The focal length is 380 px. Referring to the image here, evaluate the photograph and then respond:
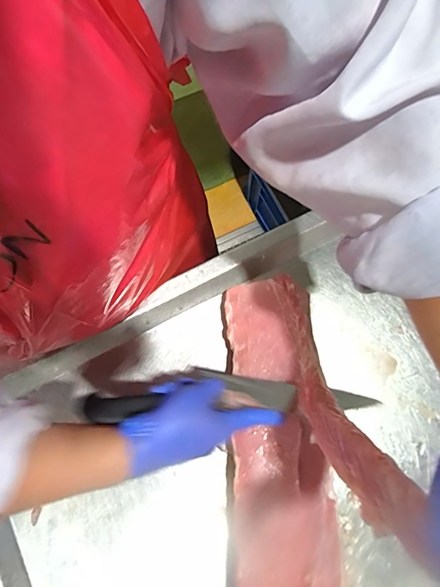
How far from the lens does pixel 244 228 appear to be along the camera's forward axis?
4.940 feet

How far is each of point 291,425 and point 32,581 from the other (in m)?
0.363

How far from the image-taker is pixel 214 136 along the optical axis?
152.0 cm

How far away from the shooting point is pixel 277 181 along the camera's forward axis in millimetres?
295

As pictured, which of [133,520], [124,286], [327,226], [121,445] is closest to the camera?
[121,445]

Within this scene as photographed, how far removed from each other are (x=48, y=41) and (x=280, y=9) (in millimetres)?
111

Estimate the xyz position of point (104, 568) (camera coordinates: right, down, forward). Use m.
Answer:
(-0.143, 0.340, 0.458)

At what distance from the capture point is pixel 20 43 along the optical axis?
0.543ft

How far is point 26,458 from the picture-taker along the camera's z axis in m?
0.288

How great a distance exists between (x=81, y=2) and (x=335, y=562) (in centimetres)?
53.2

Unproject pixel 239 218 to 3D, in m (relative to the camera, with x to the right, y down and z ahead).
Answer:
(0.077, -0.304, 1.518)

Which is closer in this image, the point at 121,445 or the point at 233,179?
the point at 121,445

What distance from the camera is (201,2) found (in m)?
0.197

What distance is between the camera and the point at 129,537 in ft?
1.563

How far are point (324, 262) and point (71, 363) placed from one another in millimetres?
397

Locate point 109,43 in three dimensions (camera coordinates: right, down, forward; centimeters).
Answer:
(-5.6, -12.7, 19.1)

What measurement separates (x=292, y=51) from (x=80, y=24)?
0.355 ft

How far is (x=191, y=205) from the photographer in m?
0.533

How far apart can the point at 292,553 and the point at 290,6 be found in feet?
1.595

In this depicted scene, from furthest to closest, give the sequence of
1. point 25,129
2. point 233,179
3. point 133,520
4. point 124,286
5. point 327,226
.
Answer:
1. point 233,179
2. point 327,226
3. point 133,520
4. point 124,286
5. point 25,129

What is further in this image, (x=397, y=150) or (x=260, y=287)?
(x=260, y=287)

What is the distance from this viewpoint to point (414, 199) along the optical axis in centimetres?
21.8

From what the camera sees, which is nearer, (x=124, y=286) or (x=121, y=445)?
(x=121, y=445)
